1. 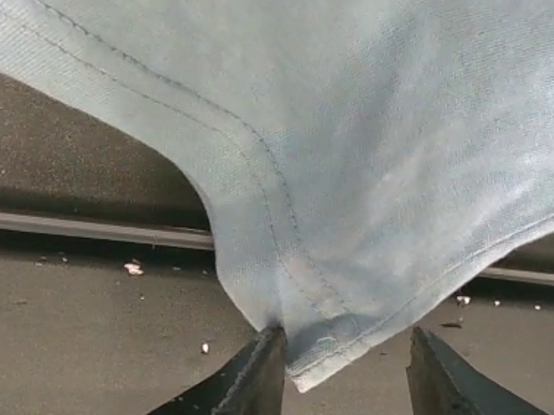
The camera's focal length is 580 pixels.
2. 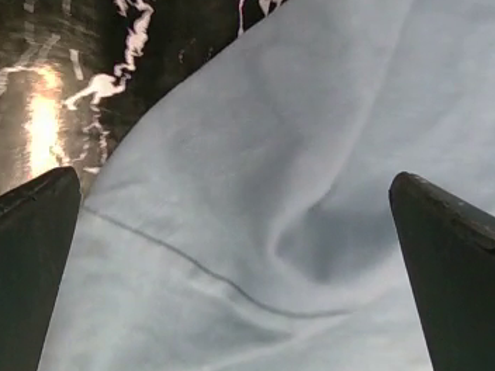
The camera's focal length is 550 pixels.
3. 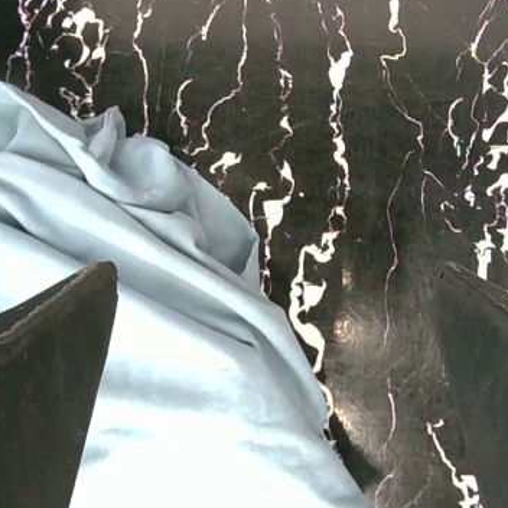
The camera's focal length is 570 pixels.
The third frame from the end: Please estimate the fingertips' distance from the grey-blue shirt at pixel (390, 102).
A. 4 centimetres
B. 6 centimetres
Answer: B.
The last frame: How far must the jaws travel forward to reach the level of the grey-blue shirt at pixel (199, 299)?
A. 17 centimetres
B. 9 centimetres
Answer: B.
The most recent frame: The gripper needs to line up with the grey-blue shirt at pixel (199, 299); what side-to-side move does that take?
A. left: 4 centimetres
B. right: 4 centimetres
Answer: A.
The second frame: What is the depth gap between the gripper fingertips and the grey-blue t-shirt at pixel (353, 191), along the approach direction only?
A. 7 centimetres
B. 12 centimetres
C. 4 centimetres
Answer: C.
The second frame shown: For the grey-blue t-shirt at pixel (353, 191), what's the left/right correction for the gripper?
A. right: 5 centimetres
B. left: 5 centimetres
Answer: A.
